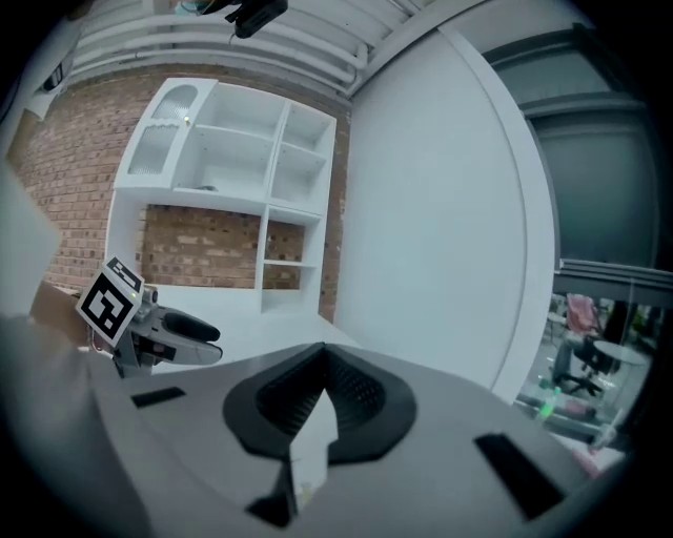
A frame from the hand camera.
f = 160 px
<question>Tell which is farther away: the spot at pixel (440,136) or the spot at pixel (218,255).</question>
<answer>the spot at pixel (218,255)</answer>
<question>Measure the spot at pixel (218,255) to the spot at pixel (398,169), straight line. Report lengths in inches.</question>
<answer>43.5 inches</answer>
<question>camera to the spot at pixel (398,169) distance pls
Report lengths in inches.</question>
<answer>30.0 inches</answer>
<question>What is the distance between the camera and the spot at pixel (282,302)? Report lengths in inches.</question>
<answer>34.3 inches</answer>
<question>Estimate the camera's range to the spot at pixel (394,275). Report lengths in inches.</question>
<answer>30.1 inches</answer>
